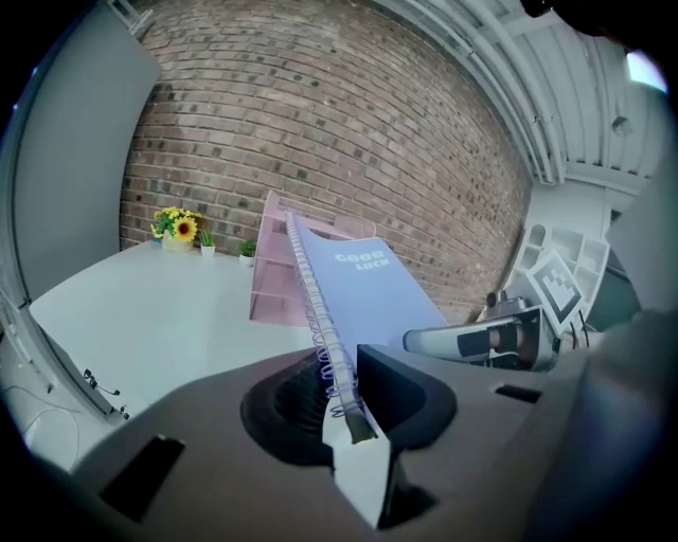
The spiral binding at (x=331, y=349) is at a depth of 9.1 cm.
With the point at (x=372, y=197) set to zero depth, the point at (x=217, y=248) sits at -12.3 cm.
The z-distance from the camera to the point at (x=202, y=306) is 30.8 cm.
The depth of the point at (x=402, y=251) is 86.5 cm.
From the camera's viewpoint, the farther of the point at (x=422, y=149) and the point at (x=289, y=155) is the point at (x=422, y=149).
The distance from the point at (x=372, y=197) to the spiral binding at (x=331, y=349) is 73.7 cm.
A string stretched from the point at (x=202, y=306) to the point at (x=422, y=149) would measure 110.6 cm.
